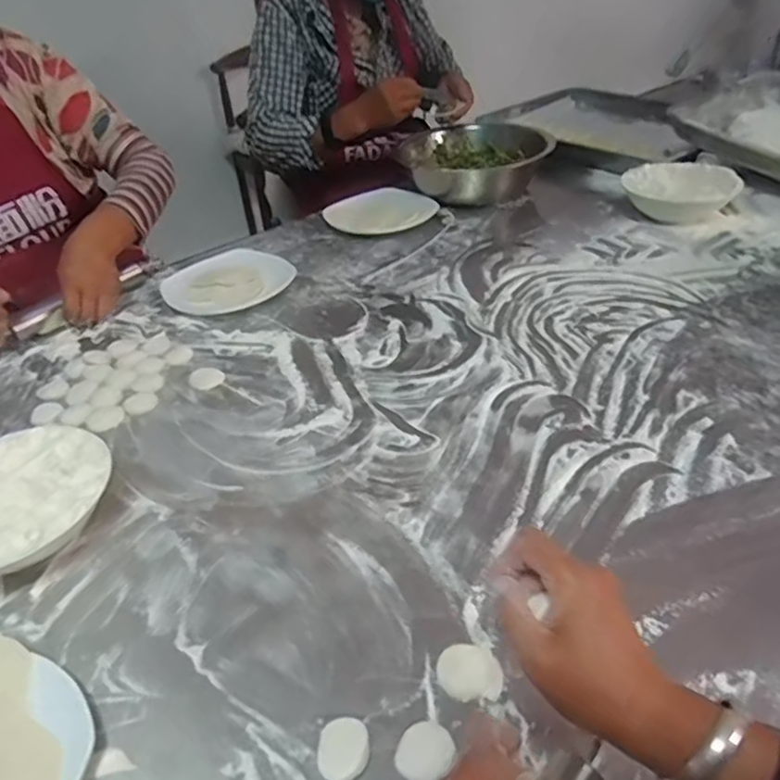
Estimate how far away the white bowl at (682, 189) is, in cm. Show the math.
Endpoints: (621, 185), (744, 185)
Actual size ≈ 20.2 cm
Size in pixels = 744 - 621 = 123 px
Focal length ≈ 650 px
Distance from the camera = focal length × actual size / size in pixels = 650 × 20.2 / 123 = 106.7 cm
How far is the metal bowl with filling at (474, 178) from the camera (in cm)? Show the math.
Endpoints: (398, 148), (555, 148)
Actual size ≈ 29.9 cm
Size in pixels = 555 - 398 = 157 px
Distance from the camera = focal length × actual size / size in pixels = 650 × 29.9 / 157 = 123.8 cm
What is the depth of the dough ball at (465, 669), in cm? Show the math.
Endpoints: (436, 673), (503, 673)
Actual size ≈ 4.7 cm
Size in pixels = 503 - 436 = 67 px
Distance from the camera = focal length × actual size / size in pixels = 650 × 4.7 / 67 = 45.6 cm
